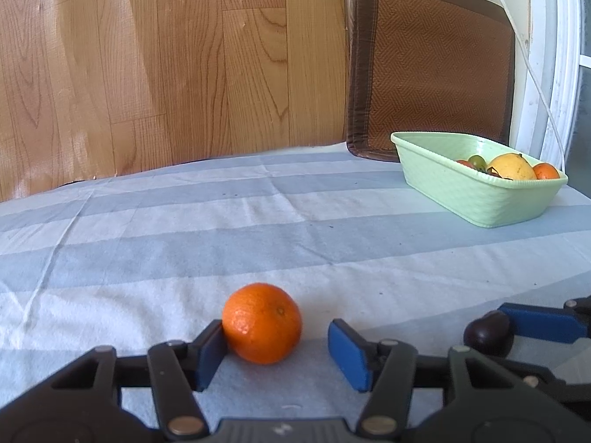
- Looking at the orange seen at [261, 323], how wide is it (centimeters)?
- Around 3.5 cm across.
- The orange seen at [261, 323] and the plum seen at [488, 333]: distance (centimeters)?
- Approximately 11.1 cm.
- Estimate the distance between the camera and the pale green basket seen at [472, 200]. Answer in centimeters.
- 25.4 cm.
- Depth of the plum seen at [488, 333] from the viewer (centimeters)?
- Maybe 13.5 cm.
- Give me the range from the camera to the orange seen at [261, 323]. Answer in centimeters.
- Roughly 13.6 cm.
